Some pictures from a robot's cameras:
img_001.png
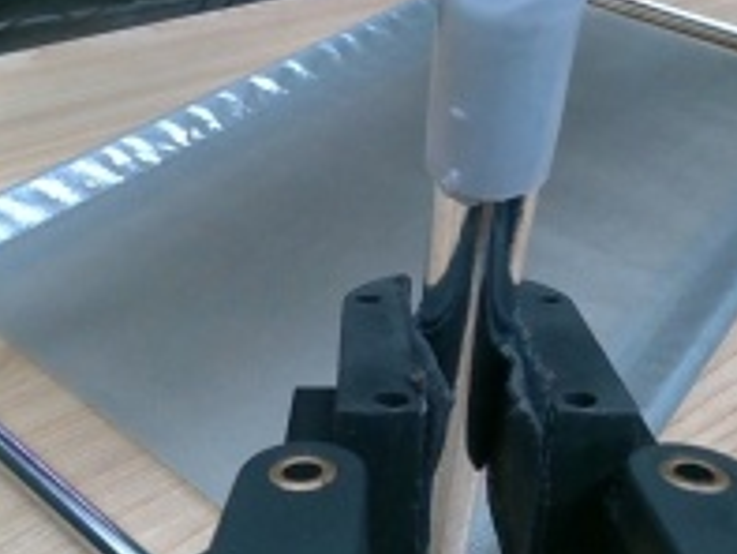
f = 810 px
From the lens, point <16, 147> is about thirty-eight centimetres away.
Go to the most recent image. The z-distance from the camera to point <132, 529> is twenty-three centimetres.
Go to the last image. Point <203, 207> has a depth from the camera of thirty-five centimetres.
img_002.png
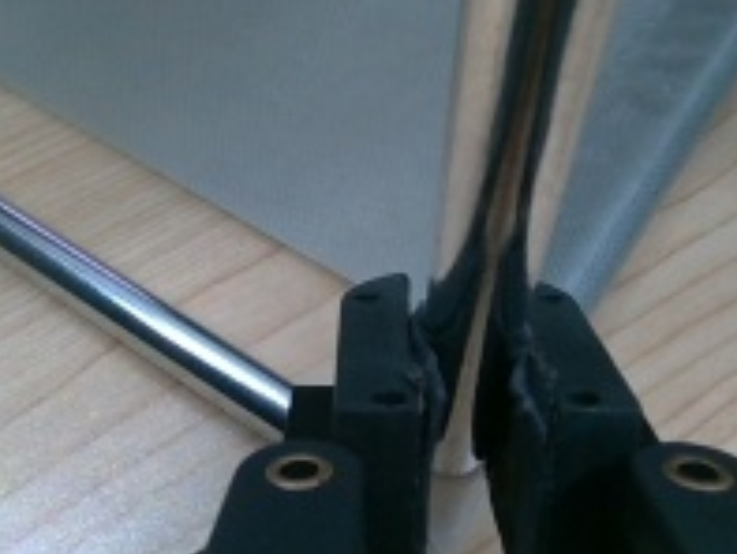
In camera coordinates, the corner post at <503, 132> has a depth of seven centimetres.
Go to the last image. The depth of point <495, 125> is seven centimetres.
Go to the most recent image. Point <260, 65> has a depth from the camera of eighteen centimetres.
